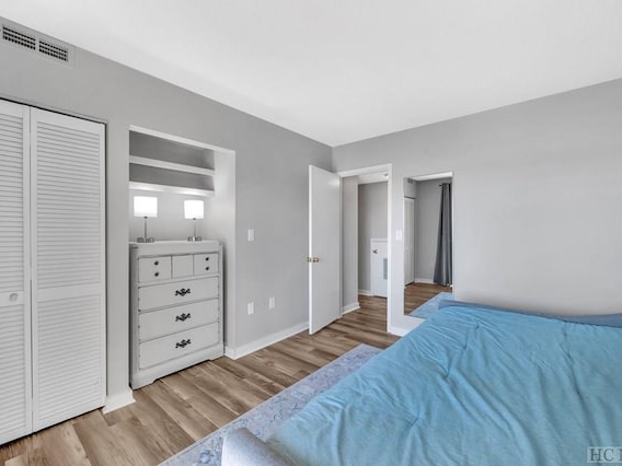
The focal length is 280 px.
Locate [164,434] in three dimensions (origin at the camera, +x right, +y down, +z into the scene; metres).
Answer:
(-0.91, 1.26, 1.70)

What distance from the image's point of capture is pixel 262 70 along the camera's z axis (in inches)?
82.5

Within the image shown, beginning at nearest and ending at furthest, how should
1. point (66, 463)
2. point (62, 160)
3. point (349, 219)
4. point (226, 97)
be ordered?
point (66, 463), point (62, 160), point (226, 97), point (349, 219)

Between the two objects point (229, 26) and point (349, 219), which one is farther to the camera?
point (349, 219)

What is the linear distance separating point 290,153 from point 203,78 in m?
1.35

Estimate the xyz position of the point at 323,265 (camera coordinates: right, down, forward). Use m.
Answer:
(0.16, 0.41, 3.50)

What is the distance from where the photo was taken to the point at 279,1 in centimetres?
145

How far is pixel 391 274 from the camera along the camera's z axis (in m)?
3.35

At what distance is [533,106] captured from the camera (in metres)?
2.54

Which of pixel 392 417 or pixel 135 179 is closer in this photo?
pixel 392 417

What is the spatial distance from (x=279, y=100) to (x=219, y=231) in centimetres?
144

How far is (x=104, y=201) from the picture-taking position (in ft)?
6.31

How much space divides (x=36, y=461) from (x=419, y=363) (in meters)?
2.13

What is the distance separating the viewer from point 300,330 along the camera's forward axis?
3444 mm

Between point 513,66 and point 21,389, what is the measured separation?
153 inches

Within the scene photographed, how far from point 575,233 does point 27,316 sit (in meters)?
4.05

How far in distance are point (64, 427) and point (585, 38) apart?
411 cm

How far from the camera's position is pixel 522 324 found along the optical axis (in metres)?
1.99

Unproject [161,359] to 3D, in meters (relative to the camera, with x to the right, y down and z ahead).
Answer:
(-1.26, 1.07, 2.31)

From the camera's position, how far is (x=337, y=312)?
383 centimetres

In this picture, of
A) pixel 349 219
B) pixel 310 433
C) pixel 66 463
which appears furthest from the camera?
pixel 349 219

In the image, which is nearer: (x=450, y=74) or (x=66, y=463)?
(x=66, y=463)

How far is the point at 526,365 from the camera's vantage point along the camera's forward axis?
1412mm
